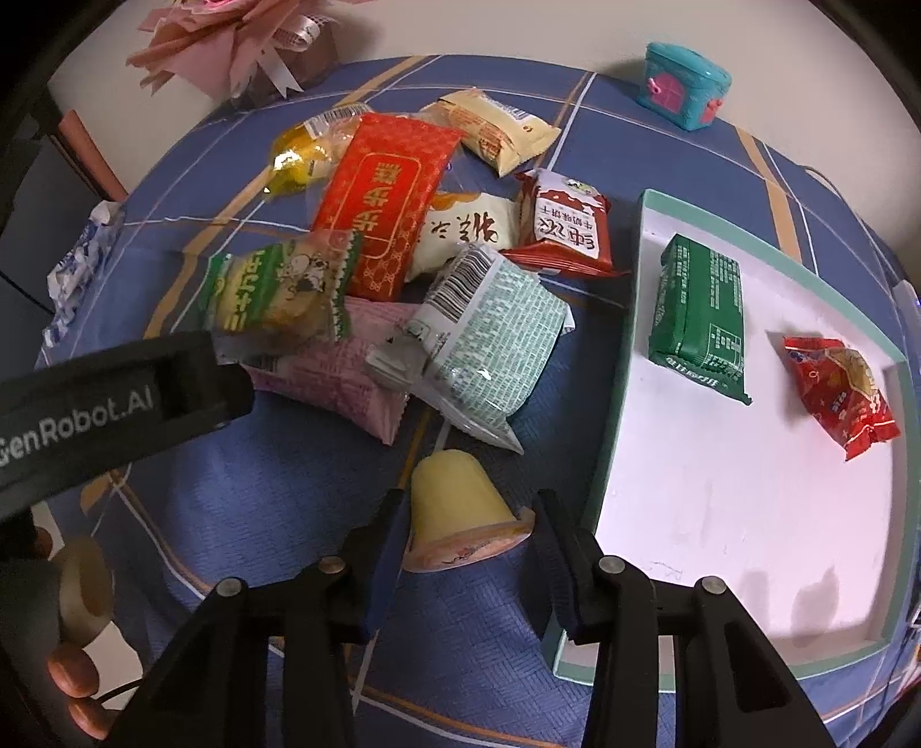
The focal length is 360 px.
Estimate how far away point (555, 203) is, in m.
0.15
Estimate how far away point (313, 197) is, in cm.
17.3
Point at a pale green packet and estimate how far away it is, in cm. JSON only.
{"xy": [490, 351], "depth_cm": 12.4}
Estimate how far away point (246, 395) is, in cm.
10.5
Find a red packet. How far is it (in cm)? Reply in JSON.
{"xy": [379, 201], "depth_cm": 14.9}
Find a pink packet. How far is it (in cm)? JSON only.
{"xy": [340, 368], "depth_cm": 12.7}
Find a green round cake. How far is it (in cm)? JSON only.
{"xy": [282, 287], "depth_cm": 11.4}
